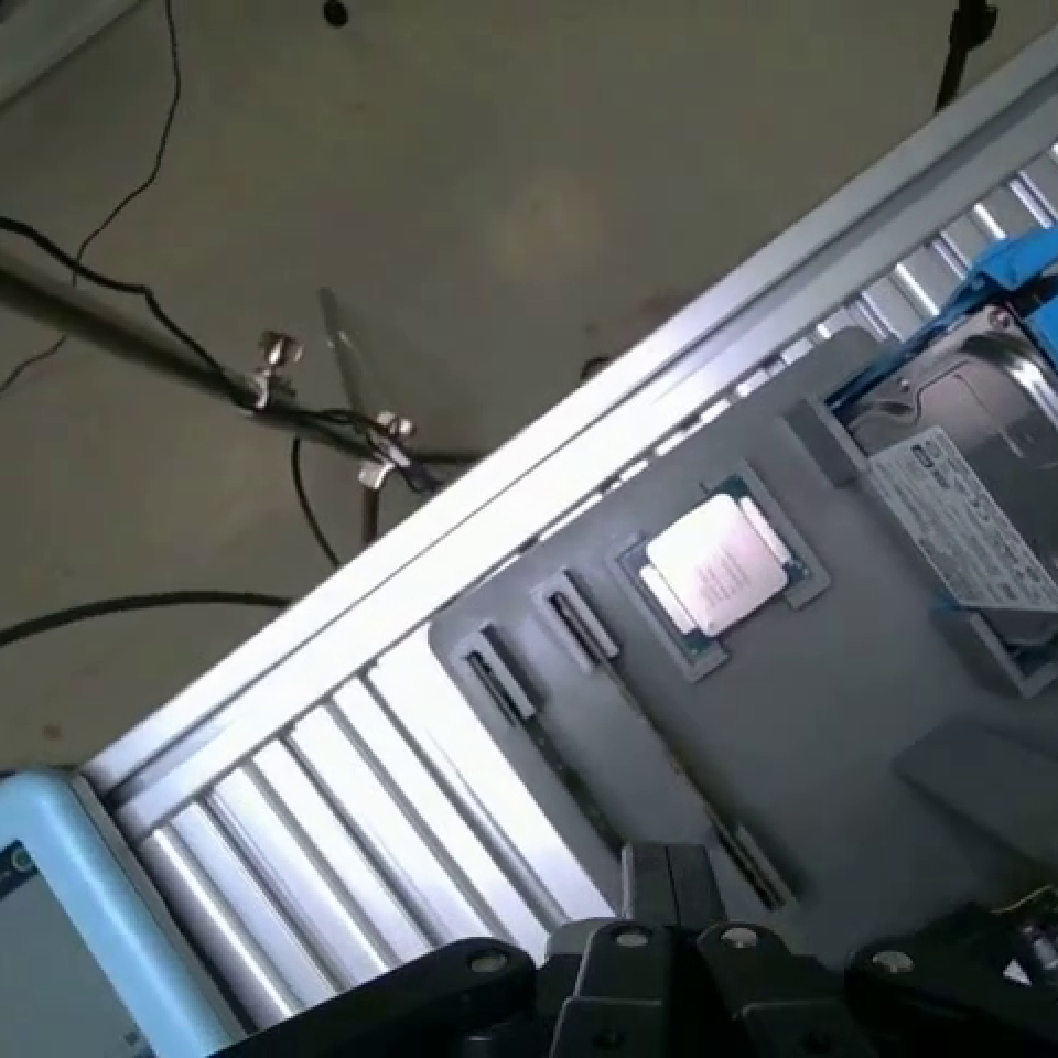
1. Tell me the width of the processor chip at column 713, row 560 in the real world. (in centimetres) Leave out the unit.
5.0
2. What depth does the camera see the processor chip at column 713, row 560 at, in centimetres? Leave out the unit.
31.6
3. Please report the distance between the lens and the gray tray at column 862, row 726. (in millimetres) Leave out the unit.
324
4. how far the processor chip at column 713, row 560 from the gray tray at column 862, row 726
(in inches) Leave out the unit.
3.3
